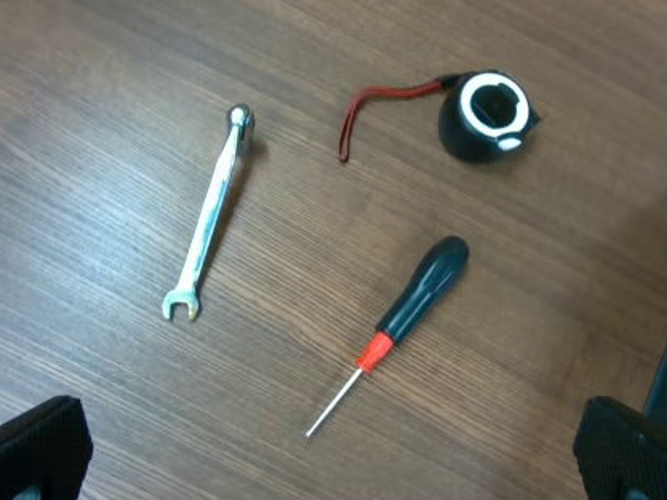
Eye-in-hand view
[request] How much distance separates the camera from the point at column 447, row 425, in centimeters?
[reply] Approximately 30.2 centimeters.
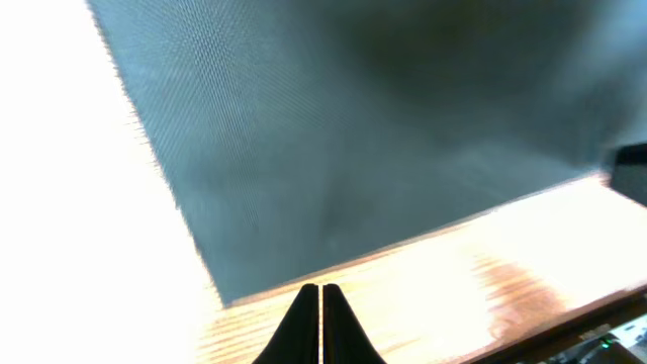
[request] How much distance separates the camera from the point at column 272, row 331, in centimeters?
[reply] Approximately 24.3 centimeters.
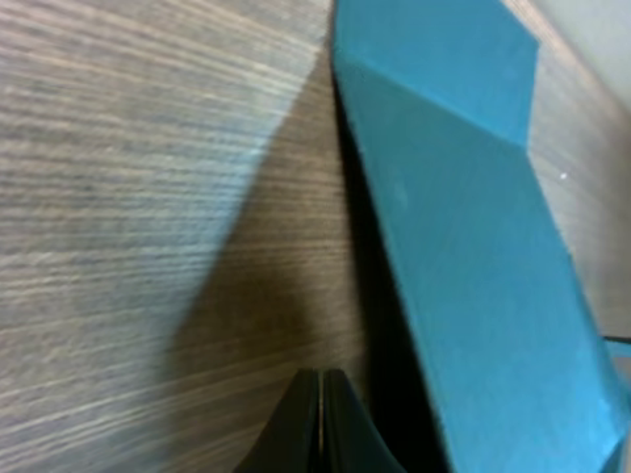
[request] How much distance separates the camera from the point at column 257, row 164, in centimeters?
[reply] Approximately 14.5 centimeters.
